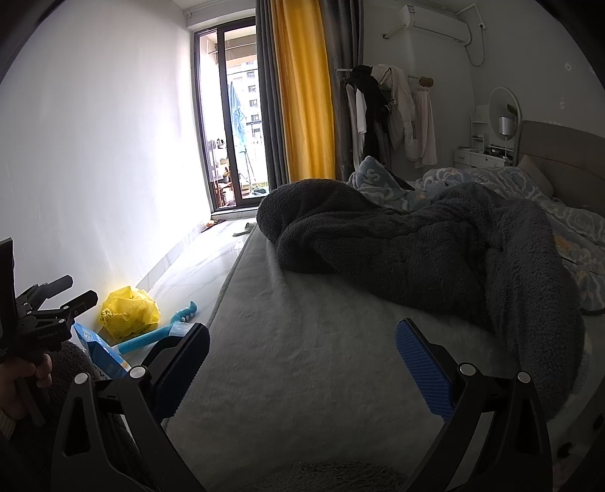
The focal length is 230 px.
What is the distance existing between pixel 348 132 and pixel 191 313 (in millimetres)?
1759

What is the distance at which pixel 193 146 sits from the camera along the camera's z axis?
1.97 metres

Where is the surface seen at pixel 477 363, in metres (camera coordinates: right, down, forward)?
(0.241, 0.148, 0.224)

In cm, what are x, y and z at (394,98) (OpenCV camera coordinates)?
(79.2, -133.1, 153.5)

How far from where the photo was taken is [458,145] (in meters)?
1.87

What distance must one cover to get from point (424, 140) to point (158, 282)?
2.43 metres

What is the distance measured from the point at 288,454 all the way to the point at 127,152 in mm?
1646

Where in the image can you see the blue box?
[100, 354]

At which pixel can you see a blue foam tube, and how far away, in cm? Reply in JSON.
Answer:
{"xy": [151, 337], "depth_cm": 83.5}

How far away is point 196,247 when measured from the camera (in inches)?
71.24

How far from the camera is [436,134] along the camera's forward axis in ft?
6.06

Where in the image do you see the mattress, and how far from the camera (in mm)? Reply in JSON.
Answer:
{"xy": [303, 341], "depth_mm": 309}

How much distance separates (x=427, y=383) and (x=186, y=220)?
7.058 ft

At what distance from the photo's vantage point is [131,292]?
95.2cm

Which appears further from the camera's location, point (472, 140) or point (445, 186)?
point (472, 140)

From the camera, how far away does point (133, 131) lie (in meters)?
1.07

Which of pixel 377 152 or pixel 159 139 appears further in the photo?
pixel 377 152

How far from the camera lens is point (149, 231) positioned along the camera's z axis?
134.3 cm

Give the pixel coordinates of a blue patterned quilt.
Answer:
[492,178]

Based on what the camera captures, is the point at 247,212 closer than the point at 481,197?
No

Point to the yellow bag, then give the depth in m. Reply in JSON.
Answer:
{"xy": [129, 309], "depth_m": 0.872}

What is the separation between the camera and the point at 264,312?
0.37 meters
